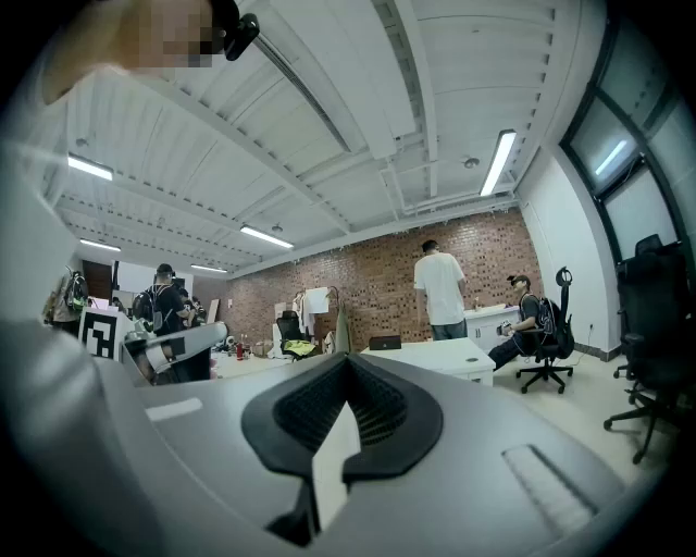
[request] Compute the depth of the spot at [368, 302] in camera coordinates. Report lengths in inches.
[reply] ~120.2 in.
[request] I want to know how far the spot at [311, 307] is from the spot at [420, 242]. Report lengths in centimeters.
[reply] ~236.9 cm.
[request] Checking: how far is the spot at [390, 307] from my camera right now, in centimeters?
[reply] ~285.5 cm.
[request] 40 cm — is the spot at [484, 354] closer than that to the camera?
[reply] No.
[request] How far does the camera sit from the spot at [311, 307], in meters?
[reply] ~3.083 m.
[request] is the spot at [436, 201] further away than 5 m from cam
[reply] No.
